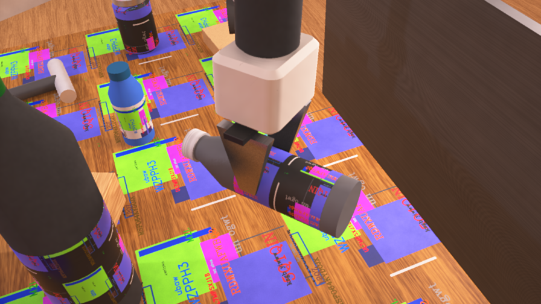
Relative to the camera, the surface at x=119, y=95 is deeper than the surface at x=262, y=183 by 26 cm.
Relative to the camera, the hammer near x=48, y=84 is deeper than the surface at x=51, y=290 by 37 cm.
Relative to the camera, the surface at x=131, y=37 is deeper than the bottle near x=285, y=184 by 48 cm.
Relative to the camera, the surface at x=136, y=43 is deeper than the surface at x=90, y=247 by 46 cm.
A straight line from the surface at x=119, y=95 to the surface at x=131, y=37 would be 26 cm long.
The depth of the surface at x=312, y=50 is 35 cm.
